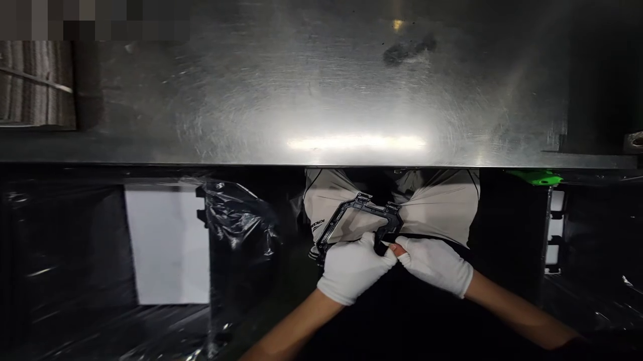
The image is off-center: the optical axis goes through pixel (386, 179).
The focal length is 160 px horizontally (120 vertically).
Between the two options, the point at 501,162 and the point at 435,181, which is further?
the point at 435,181

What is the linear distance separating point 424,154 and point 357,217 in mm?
278

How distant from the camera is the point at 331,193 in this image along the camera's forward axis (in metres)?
0.453

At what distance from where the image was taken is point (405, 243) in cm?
29.9

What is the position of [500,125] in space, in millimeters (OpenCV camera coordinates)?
(180, -113, 259)

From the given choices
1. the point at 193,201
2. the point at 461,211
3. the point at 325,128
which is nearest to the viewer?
the point at 325,128

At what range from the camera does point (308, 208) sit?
0.457 m

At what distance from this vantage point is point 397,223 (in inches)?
13.19

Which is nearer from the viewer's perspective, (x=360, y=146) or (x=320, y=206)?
(x=360, y=146)

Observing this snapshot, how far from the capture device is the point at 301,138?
0.238 metres

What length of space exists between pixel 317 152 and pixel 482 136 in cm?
25.6

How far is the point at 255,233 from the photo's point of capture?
35.7 cm

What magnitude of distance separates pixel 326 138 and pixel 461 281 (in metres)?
0.345

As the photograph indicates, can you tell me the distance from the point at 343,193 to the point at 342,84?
1.081ft

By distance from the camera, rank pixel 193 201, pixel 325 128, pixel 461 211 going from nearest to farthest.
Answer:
pixel 325 128 < pixel 461 211 < pixel 193 201

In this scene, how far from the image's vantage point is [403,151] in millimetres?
250

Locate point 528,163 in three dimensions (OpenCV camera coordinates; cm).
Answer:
(22.8, -3.4, 26.5)

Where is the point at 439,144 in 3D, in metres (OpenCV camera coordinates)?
(0.080, -0.071, 0.253)

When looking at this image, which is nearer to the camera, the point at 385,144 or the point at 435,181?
the point at 385,144

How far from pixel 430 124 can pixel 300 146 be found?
19.8 centimetres

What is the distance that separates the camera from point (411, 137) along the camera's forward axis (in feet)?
0.822

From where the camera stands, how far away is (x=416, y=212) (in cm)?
40.7

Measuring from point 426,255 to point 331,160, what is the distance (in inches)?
9.88
